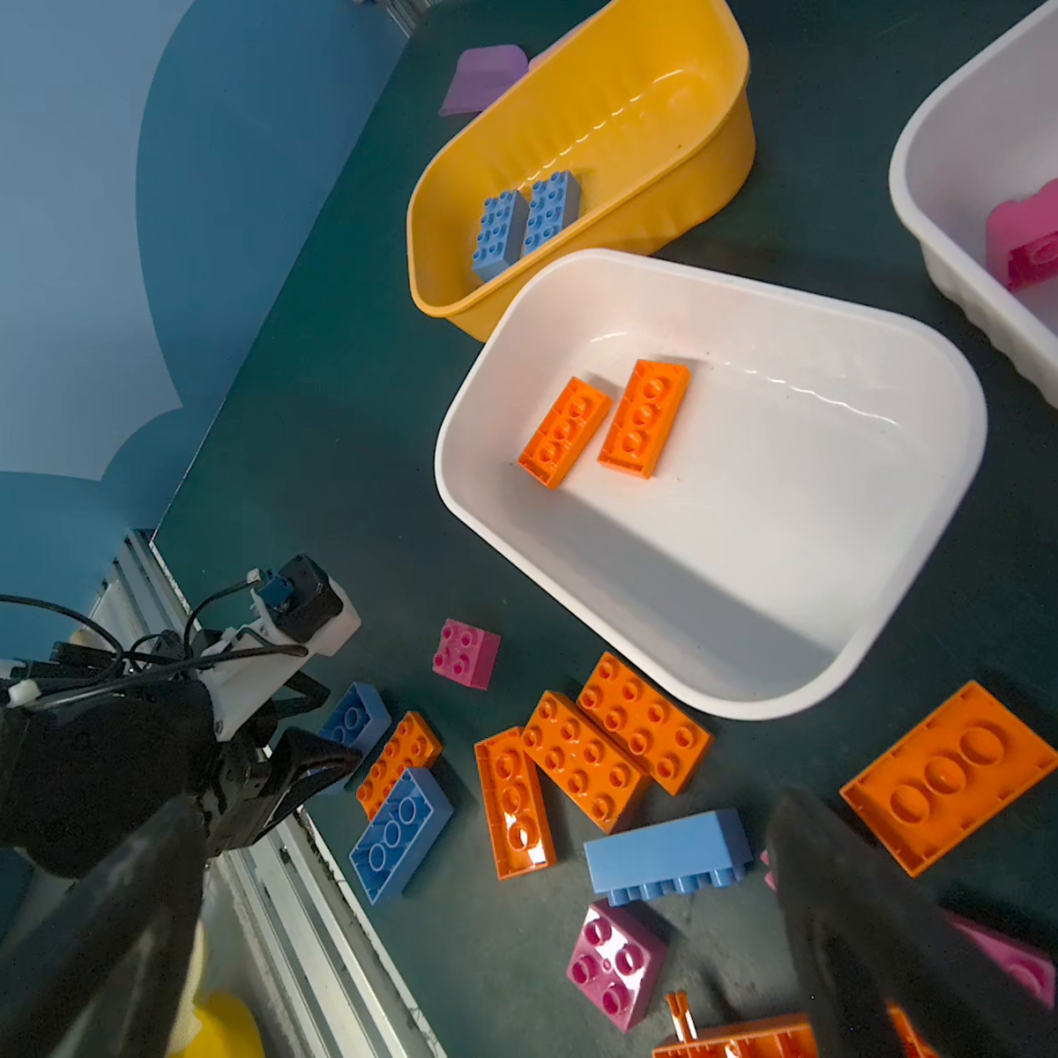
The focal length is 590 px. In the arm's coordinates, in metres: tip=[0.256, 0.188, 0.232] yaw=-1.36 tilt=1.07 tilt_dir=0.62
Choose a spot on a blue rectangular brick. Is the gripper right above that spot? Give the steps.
Blue rectangular brick: at (654, 861)
Going straight down, the gripper lands at: (775, 813)
Offset right in the image ≈ -0.047 m
Offset up in the image ≈ -0.017 m
Image right, in the arm's axes = (cos(yaw), sin(yaw)) = (cos(-1.36), sin(-1.36)) = (0.209, -0.978)
Image up, in the arm's axes = (-sin(yaw), cos(yaw)) = (0.978, 0.209)
Move = offset right × image right + offset up × image up = -0.047 × (0.209, -0.978) + (-0.017) × (0.978, 0.209) = (-0.026, 0.042) m
Goal = tip + move = (0.256, 0.188) + (-0.026, 0.042) = (0.230, 0.230) m
Distance to move = √((-0.026)² + 0.042²) = 0.049 m
Lined up (within 0.02 m)? 0.049 ≥ 0.02, so no
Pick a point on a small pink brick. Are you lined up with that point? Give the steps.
Small pink brick: at (1047, 229)
Going straight down, the gripper lands at: (775, 813)
Offset right in the image ≈ 0.153 m
Offset up in the image ≈ 0.195 m
Image right, in the arm's axes = (cos(yaw), sin(yaw)) = (cos(-1.36), sin(-1.36)) = (0.209, -0.978)
Image up, in the arm's axes = (-sin(yaw), cos(yaw)) = (0.978, 0.209)
Move = offset right × image right + offset up × image up = 0.153 × (0.209, -0.978) + 0.195 × (0.978, 0.209) = (0.223, -0.109) m
Goal = tip + move = (0.256, 0.188) + (0.223, -0.109) = (0.479, 0.079) m
Distance to move = √(0.223² + (-0.109)²) = 0.248 m
Lined up (within 0.02 m)? 0.248 ≥ 0.02, so no
